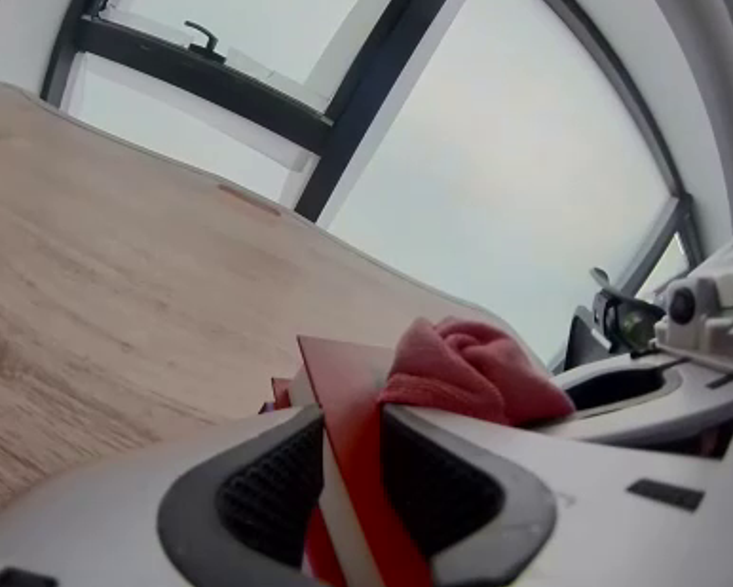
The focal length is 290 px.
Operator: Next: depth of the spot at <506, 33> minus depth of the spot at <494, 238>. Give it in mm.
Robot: -377
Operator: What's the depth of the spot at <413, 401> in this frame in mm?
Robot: 107
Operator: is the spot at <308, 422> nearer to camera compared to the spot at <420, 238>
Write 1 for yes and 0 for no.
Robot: 1
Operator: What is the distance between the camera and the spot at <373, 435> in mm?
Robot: 111
